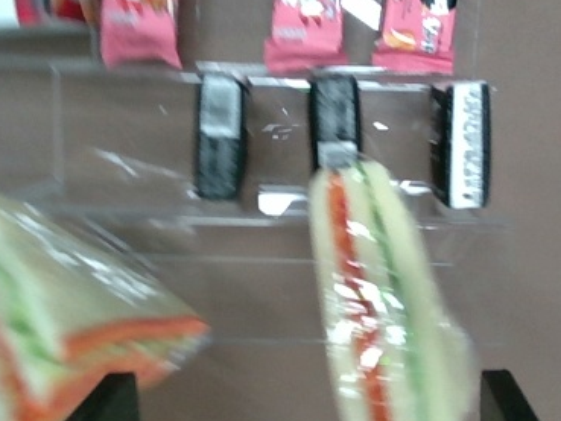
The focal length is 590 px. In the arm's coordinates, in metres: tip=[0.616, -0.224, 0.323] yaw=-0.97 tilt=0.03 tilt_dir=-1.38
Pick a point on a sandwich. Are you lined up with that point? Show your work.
Sandwich: pixel (383, 319)
Where the gripper would land: (325, 240)
Error right in the picture ≈ 0.027 m
Error up in the picture ≈ -0.032 m
Picture right, in the arm's axes = (cos(yaw), sin(yaw)) = (cos(-0.97), sin(-0.97)) = (0.565, -0.825)
Picture up, in the arm's axes = (-sin(yaw), cos(yaw)) = (0.825, 0.565)
Move = error right × picture right + error up × picture up = 0.027 × (0.565, -0.825) + (-0.032) × (0.825, 0.565) = (-0.011, -0.040) m
Goal = tip + move = (0.616, -0.224) + (-0.011, -0.040) = (0.605, -0.264) m
Distance to move = √((-0.011)² + (-0.040)²) = 0.041 m
Lined up (within 0.02 m)? 0.041 ≥ 0.02, so no
